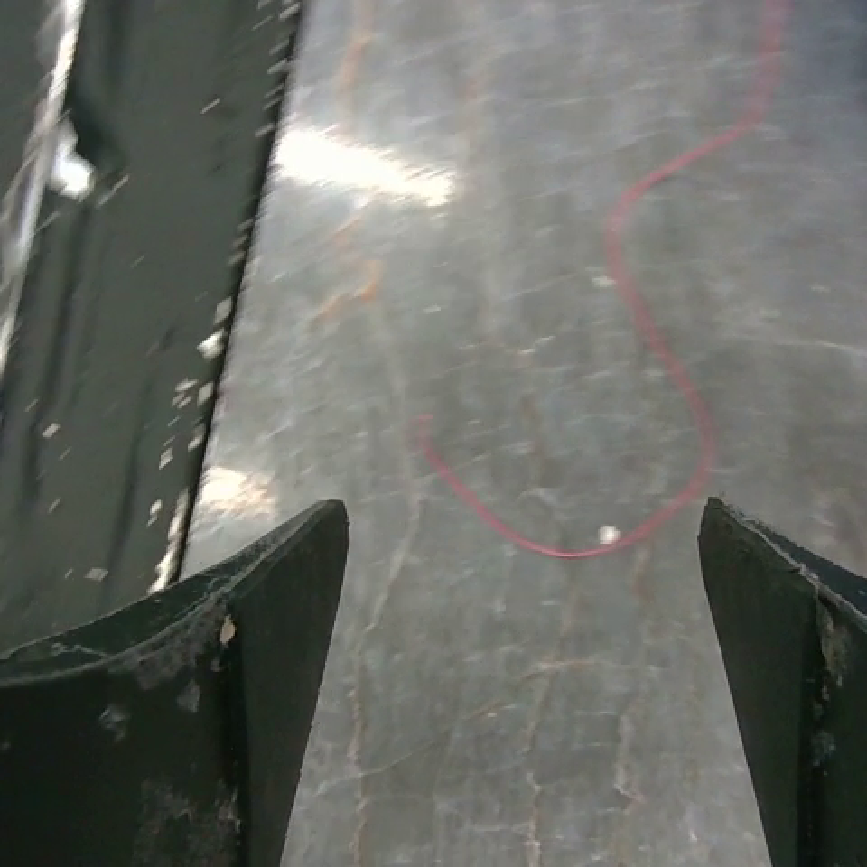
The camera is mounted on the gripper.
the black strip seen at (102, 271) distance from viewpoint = 0.23 metres
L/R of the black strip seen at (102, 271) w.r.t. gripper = left
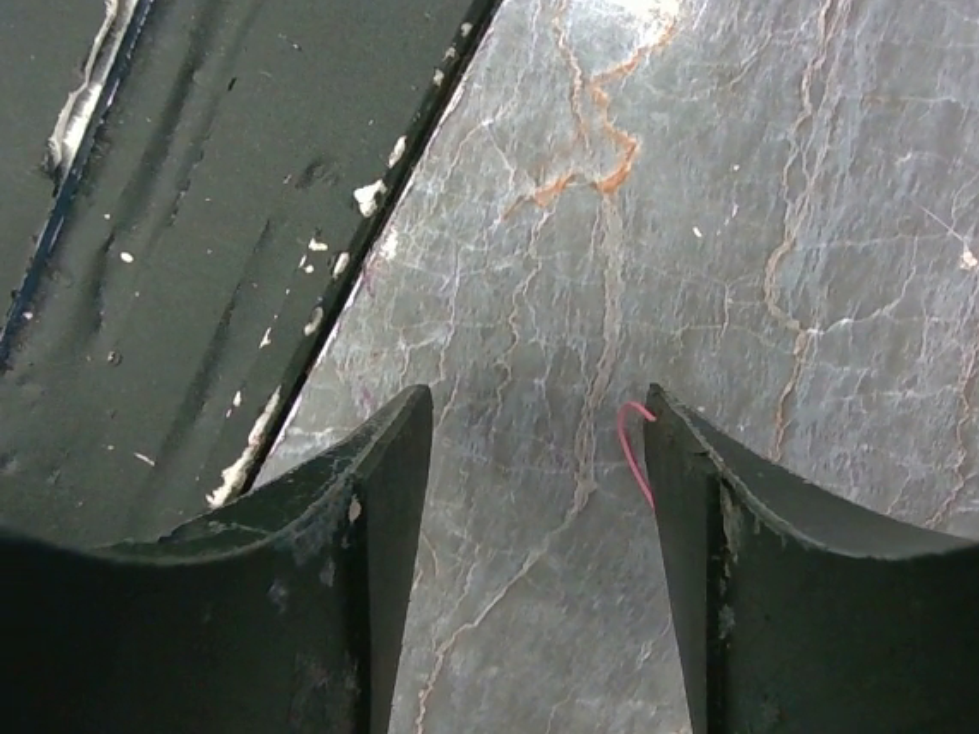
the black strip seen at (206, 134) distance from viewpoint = 0.14 metres
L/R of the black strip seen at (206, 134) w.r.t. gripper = left
